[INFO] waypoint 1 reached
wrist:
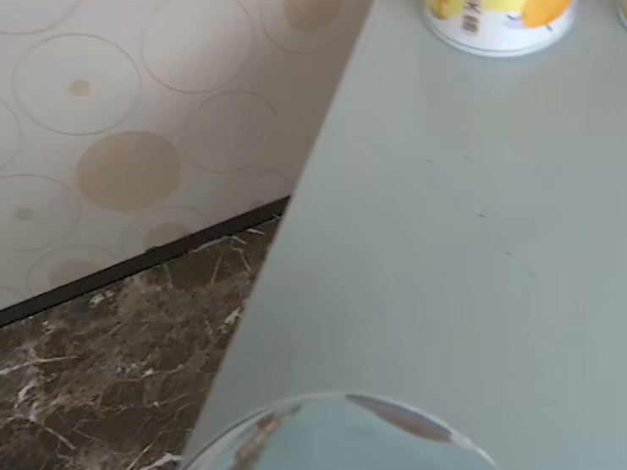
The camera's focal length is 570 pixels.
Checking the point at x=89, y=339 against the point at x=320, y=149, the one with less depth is the point at x=320, y=149.
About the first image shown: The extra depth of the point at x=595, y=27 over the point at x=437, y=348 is 7 cm.
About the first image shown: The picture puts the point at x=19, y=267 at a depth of 64 cm.
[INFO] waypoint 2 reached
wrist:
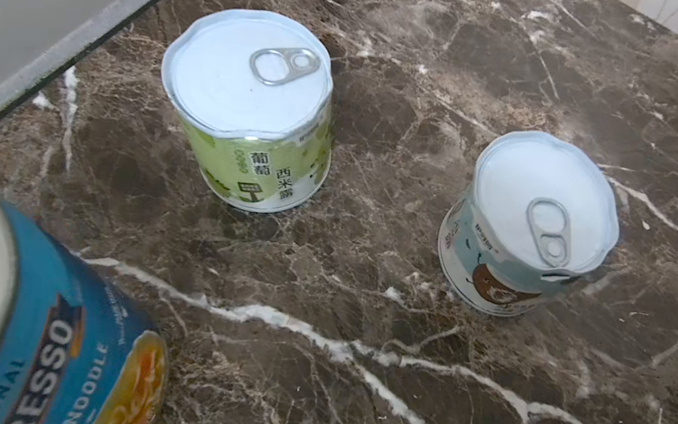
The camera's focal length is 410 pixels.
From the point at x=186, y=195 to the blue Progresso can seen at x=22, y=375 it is 14 cm.
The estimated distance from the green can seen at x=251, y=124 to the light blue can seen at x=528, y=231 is 13 cm.
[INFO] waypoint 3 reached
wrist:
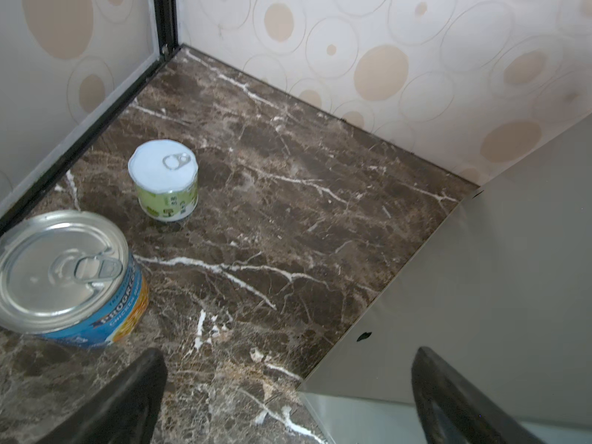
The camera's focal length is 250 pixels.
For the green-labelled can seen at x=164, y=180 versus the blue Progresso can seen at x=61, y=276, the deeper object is the green-labelled can.
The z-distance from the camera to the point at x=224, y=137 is 42 cm.
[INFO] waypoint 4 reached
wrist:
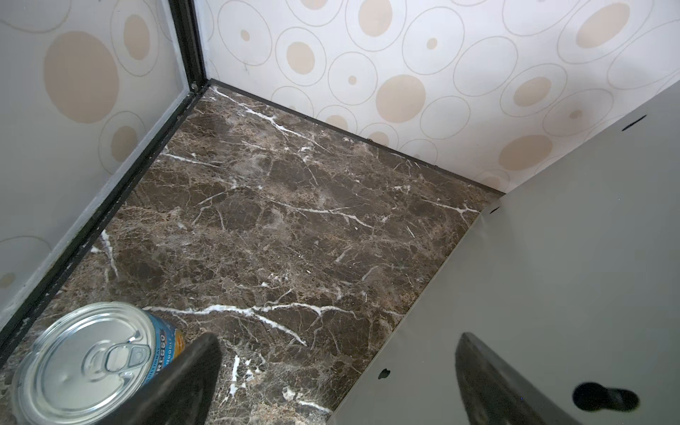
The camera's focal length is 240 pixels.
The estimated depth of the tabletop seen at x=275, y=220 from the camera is 41 cm.
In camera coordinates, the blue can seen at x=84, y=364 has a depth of 19 cm.
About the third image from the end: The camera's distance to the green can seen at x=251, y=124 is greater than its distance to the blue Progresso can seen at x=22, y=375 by 8 cm.
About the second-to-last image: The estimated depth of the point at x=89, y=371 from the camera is 23 cm.
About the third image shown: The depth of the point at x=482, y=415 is 6 cm.
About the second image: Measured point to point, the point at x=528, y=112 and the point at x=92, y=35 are 33 cm apart.
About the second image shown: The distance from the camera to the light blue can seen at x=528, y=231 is 17 cm.
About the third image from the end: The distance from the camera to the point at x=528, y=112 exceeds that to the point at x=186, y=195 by 4 cm.
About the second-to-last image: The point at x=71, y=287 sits 17 cm from the camera.
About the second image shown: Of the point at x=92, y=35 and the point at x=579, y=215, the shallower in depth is the point at x=579, y=215.
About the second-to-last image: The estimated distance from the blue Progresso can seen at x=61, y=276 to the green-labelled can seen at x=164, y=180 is 14 cm.
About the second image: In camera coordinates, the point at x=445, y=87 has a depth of 29 cm.
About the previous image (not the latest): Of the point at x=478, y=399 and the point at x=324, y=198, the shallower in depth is the point at x=478, y=399.
